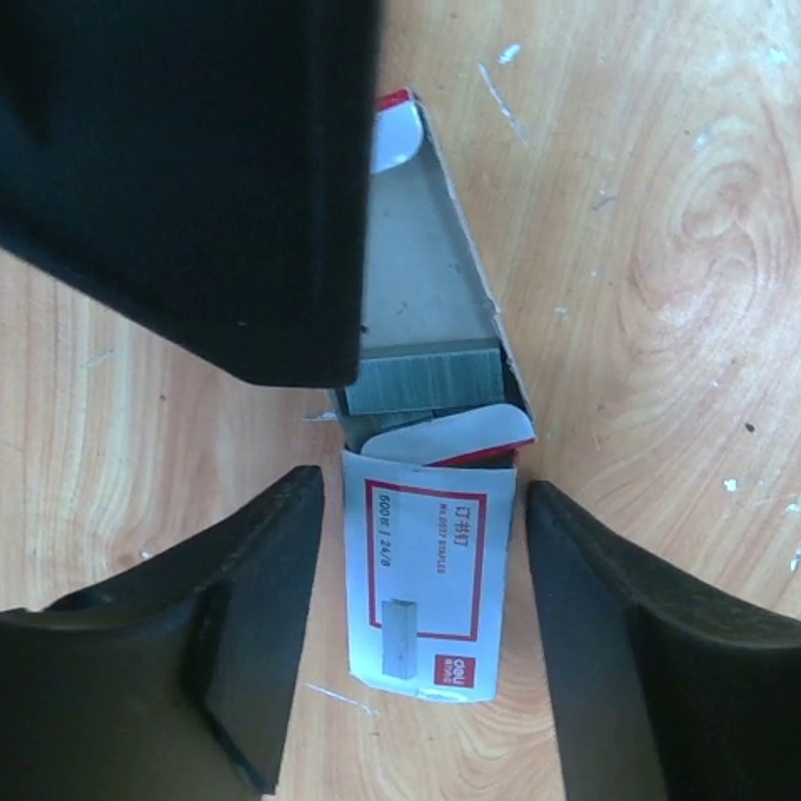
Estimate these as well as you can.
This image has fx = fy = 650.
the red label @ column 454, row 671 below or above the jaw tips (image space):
below
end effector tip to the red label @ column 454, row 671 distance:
50 mm
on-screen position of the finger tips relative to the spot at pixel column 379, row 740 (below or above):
above
